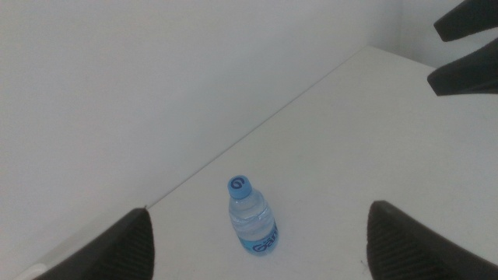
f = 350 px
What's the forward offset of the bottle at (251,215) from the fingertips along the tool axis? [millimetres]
324 millimetres

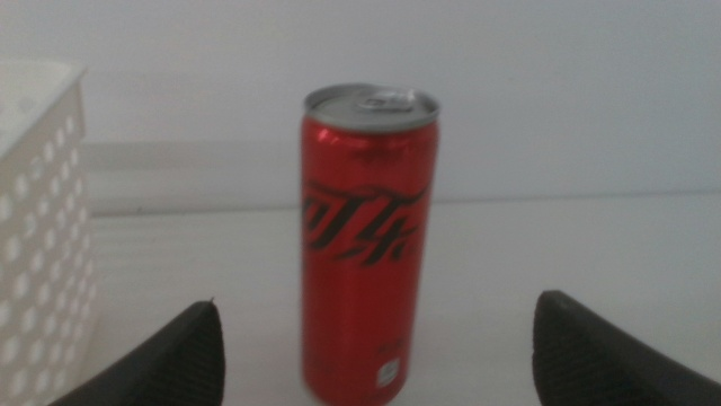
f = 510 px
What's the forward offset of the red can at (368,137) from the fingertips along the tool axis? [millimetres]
80 millimetres

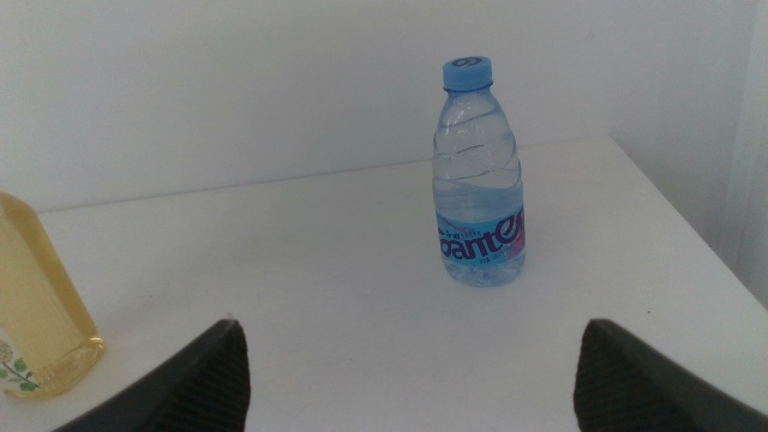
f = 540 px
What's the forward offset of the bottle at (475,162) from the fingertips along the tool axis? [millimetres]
257 millimetres

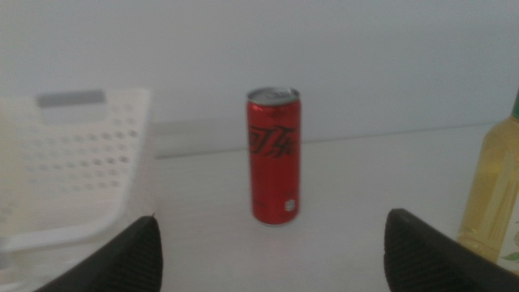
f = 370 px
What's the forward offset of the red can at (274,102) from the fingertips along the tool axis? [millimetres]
242 millimetres

